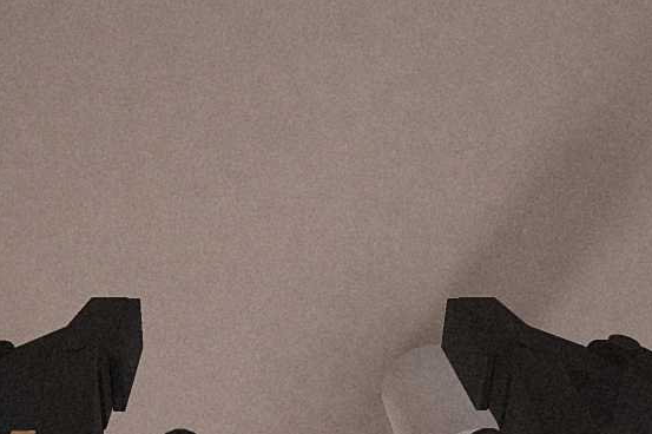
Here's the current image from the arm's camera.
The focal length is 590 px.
Q1. How far forward, along the gripper's axis, is the cylinder from the tips of the jaws? Roughly is fine.
A1. About 4 cm

Q2. How far forward, along the gripper's axis, is the surface at (583, 287) from the tips of the jaws? Roughly is fine.
A2. About 7 cm

Q3. How far forward, along the gripper's axis, is the surface at (155, 99) from the tips of the jaws? Roughly is fine.
A3. About 6 cm

Q4. teleop check: sideways distance from claw to the cylinder? Roughly is fine.
A4. Right by 5 cm

Q5. Up or down in the image to point at the cylinder?
A5. Down

Q6. pointing at the surface at (155, 99): required horizontal and vertical move
Roughly is fine.
A6. Left by 4 cm / up by 3 cm

